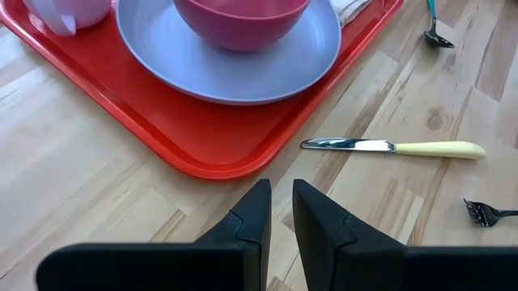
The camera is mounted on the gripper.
Q: Across and up/down, how far is the pink mug from where the TCP is pointing (cm)?
A: left 20.0; up 9.1
Q: How far do I need to slide sideways to line up with the knife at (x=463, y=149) (cm)?
A: right 21.8
Q: Is the gap between the fingertips and the tray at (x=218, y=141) smaller than 29 cm?
A: yes
Q: How far into the scene is the knife, counting from the camera (cm)? Digits only.
A: 29.3
Q: What distance along the pointing axis separates the jaws from the pink mug (cm)? Digits only.
A: 18.6
